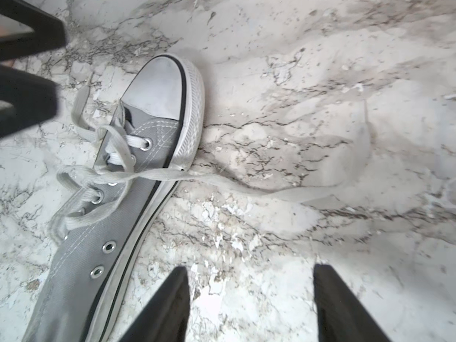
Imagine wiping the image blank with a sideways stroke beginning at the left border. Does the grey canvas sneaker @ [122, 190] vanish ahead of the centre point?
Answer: Yes.
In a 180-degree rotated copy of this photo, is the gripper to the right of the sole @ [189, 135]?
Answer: No.
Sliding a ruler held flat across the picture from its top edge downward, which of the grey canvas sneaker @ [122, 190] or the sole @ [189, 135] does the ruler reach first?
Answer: The sole.
